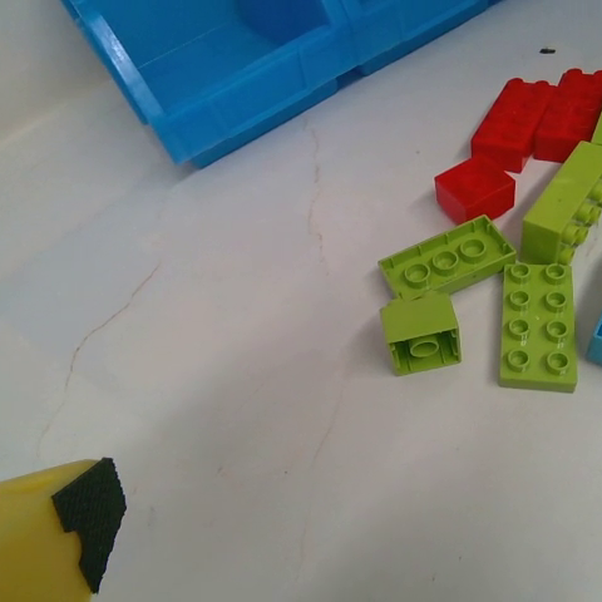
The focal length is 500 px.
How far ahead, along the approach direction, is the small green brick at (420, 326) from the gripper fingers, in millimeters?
117 mm in the pointing direction.
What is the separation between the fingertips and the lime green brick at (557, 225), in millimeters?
Around 176 mm to the lime green brick at (557, 225).
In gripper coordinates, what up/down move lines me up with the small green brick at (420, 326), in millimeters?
The TCP, moving up or down in the gripper's own frame to center on the small green brick at (420, 326), needs to go 30 mm down.
